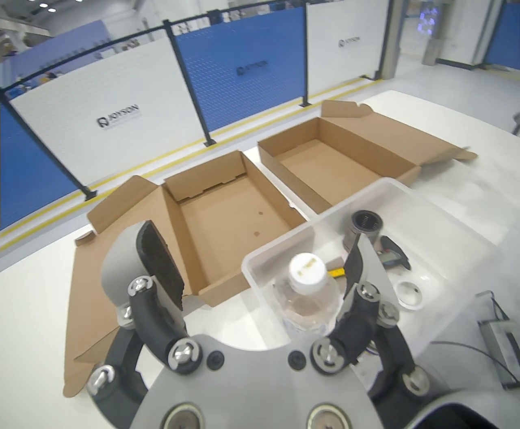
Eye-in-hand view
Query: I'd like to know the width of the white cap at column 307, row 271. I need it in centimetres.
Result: 3 cm
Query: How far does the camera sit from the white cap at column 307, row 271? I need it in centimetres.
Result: 16 cm
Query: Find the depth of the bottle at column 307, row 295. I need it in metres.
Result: 0.16 m
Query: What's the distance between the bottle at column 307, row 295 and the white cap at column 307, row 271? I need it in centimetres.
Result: 2 cm
